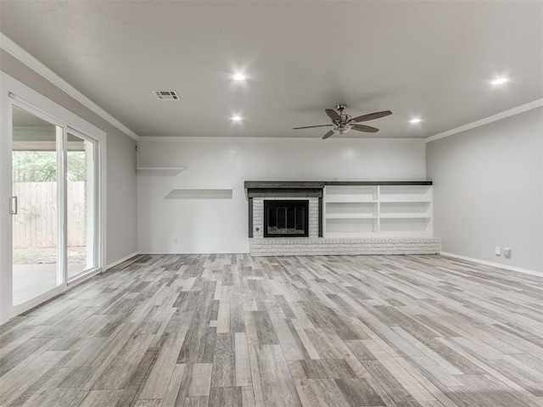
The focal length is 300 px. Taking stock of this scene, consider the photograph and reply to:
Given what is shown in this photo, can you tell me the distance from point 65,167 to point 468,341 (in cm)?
473

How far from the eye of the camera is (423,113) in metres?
5.22

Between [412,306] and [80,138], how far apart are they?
486 cm

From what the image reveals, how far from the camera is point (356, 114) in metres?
5.25

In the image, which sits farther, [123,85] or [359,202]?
[359,202]

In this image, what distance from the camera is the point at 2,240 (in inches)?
108

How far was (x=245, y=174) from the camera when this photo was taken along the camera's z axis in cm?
711

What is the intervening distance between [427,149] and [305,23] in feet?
19.6

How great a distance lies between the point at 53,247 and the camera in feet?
12.3

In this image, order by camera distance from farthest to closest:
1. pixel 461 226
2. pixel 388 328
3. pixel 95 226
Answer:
1. pixel 461 226
2. pixel 95 226
3. pixel 388 328

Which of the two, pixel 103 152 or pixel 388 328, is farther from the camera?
pixel 103 152

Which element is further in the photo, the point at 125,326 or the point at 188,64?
the point at 188,64

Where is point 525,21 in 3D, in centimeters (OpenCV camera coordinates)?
(214, -153, 256)

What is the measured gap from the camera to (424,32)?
8.86ft

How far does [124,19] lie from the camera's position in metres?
2.48

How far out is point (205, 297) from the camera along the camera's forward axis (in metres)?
3.56

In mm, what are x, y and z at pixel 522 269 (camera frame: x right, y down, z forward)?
(3999, 1049, 4859)

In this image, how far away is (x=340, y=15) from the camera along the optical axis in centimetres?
244

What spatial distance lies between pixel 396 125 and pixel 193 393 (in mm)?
5822

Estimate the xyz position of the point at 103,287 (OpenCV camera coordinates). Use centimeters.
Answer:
(-223, 111, 405)

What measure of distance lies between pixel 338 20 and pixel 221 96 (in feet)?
7.19

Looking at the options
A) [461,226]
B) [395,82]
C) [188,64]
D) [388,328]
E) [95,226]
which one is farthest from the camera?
[461,226]

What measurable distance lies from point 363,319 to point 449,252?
483cm
